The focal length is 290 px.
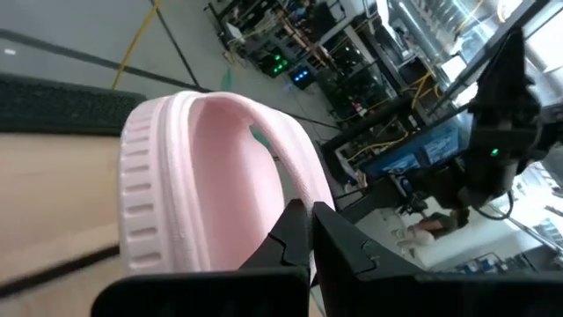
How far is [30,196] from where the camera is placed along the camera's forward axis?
1.201ft

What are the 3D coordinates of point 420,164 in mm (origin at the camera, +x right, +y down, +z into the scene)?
(491, 11, 1023)

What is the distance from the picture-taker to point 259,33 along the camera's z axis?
413.4cm

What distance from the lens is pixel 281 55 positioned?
14.620ft

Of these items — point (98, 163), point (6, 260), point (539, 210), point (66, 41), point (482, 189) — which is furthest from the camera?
point (539, 210)

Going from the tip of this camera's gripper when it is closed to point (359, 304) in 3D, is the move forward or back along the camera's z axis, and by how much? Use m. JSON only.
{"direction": "back", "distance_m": 0.052}

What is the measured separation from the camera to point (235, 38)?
384.7 centimetres

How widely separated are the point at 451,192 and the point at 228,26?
13.283 feet

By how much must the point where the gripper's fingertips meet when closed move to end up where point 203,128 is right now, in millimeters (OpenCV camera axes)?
(-48, -35, 26)

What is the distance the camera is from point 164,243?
8.9 centimetres

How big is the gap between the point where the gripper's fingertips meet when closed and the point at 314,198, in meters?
0.006

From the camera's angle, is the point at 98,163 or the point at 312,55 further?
the point at 312,55

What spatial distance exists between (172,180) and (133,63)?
2419 millimetres

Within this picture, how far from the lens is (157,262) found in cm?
8.7

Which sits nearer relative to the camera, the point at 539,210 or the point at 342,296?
the point at 342,296

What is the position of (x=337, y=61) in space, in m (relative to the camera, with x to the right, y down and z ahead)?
(0.890, -1.666, 4.736)

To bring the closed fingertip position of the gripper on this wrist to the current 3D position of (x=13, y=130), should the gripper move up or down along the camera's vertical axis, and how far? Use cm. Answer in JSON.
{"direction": "up", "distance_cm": 6.1}

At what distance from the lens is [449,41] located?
3.97 meters

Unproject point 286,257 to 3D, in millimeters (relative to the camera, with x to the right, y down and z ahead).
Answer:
(1, 22, 64)

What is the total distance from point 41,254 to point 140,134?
0.36 meters

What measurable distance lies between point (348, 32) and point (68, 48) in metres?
3.99

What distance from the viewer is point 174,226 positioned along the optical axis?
0.296 feet

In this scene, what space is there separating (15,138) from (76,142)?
0.263ft

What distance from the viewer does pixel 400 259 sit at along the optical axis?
2.52 inches

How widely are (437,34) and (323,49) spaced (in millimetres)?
1693

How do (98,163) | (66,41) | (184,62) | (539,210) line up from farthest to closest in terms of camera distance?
(539,210) > (184,62) > (66,41) > (98,163)

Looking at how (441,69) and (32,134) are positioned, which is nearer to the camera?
(32,134)
